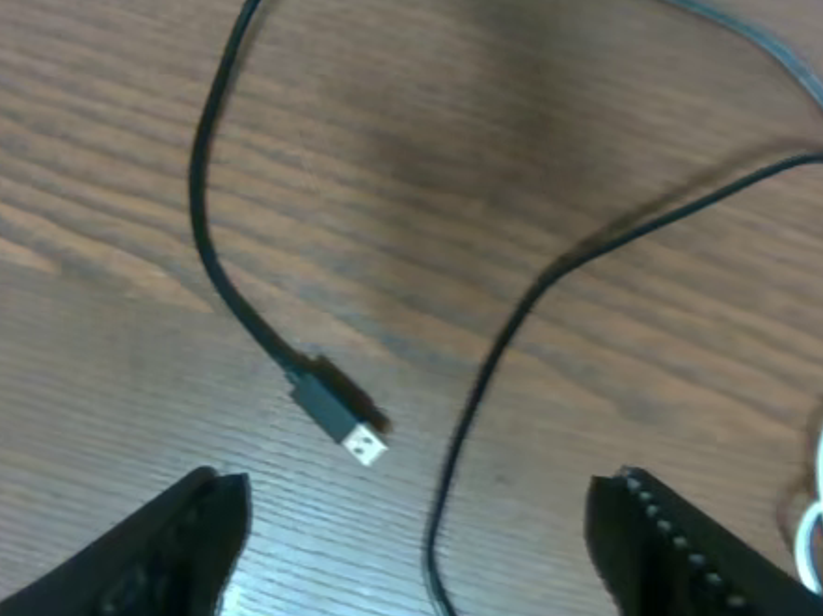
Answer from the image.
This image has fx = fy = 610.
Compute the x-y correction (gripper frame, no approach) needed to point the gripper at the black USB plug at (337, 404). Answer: left 3.1 cm, then down 6.2 cm
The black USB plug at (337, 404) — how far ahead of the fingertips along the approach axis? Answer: about 11.0 cm
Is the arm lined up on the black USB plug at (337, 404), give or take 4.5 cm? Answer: no
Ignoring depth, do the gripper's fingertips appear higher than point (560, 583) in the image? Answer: yes
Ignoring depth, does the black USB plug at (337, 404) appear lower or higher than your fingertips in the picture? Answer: higher
